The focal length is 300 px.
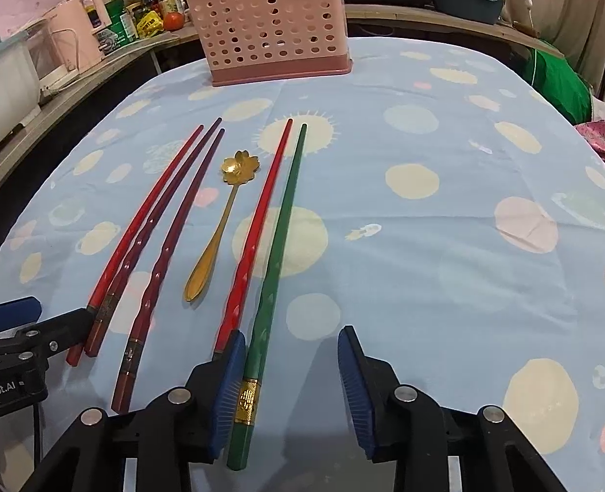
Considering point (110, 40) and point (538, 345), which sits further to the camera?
point (110, 40)

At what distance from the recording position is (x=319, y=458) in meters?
0.095

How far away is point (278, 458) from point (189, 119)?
0.320 meters

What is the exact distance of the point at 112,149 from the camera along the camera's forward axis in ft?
0.965

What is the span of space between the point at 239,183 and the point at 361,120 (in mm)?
116

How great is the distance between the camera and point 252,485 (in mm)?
90

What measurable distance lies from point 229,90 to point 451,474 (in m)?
0.408

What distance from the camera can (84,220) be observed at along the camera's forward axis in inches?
8.45

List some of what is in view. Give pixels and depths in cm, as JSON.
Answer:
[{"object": "blue spotted tablecloth", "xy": [437, 254], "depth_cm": 14.6}, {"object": "green chopstick", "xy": [273, 272], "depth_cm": 15.2}, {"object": "pink perforated holder", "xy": [273, 41], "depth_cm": 29.6}, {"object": "gold spoon", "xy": [218, 228], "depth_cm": 18.0}]

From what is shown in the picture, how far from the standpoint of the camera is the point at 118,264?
0.173m

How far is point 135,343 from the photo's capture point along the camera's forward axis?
13.3 centimetres

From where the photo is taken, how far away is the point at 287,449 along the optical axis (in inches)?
3.90

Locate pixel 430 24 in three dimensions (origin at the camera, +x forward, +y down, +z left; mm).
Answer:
(557, -564, -326)

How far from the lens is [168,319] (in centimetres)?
14.4

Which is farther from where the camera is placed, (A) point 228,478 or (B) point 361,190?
(B) point 361,190

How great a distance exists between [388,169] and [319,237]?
0.238 feet

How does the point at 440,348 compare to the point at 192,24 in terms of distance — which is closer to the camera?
the point at 440,348

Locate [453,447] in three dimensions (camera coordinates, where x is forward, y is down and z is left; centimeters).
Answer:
(6.0, 5.3, -4.1)
